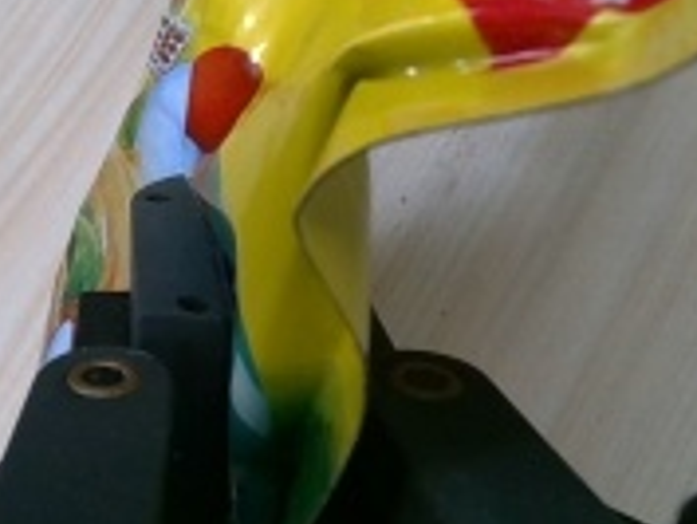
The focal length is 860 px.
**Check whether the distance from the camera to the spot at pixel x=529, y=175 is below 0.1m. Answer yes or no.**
No

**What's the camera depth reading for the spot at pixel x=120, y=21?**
~0.244m

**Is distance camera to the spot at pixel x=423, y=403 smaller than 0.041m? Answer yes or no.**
No

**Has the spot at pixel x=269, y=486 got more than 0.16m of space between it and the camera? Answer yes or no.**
No

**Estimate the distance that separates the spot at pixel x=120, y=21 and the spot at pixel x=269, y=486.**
~0.199m

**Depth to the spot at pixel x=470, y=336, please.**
~0.178m

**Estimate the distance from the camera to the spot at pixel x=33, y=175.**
~0.225m

